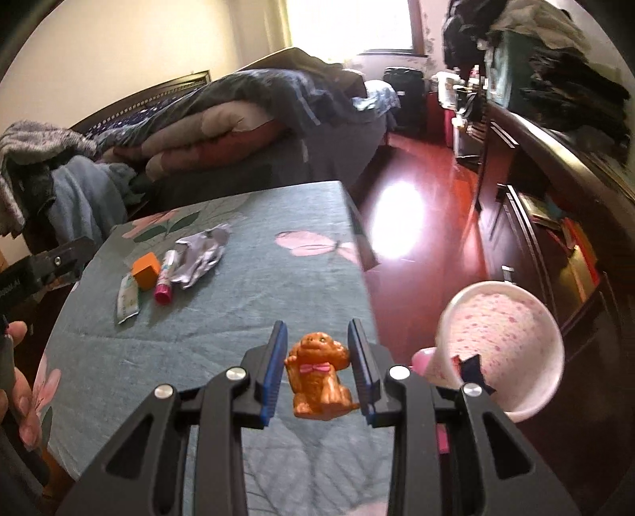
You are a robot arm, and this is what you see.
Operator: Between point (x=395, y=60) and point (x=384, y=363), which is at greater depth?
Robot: point (x=395, y=60)
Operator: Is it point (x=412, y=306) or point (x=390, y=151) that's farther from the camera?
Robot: point (x=390, y=151)
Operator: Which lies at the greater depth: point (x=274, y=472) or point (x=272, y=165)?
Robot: point (x=272, y=165)
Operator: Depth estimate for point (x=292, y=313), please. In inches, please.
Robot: 9.5
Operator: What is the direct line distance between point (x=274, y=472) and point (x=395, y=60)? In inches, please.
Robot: 128.3
